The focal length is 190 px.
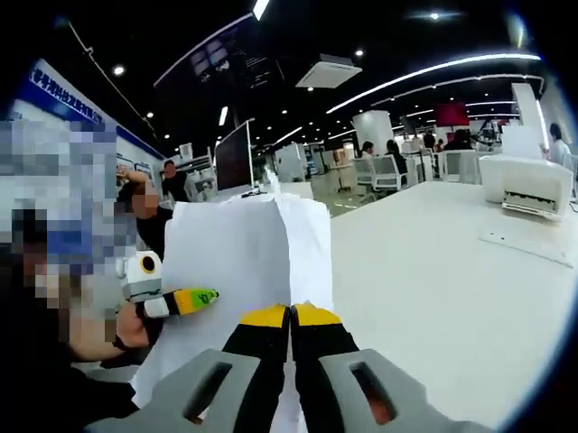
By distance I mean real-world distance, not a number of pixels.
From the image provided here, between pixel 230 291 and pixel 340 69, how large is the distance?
3401mm

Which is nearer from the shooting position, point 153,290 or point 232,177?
point 153,290

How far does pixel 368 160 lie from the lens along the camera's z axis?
298.6cm

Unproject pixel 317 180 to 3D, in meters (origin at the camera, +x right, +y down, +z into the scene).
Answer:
(0.743, -1.021, 4.945)

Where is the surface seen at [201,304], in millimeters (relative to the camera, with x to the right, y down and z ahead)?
(-91, 89, 169)

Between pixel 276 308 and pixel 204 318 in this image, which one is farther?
pixel 204 318

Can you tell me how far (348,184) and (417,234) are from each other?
4.729 meters

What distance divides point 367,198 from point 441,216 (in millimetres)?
3593

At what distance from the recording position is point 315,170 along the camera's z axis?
16.034ft

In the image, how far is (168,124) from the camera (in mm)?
3175

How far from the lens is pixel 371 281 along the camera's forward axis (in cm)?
26.1

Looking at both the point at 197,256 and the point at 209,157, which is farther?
the point at 209,157

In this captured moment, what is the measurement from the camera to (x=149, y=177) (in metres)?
3.109

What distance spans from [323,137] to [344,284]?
5.350 meters

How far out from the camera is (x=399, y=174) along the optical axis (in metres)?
2.417

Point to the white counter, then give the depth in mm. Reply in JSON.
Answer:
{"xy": [434, 288], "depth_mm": 194}

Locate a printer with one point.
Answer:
(528,185)

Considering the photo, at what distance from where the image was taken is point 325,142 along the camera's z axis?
4978mm

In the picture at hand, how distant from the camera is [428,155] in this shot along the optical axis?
3229 millimetres
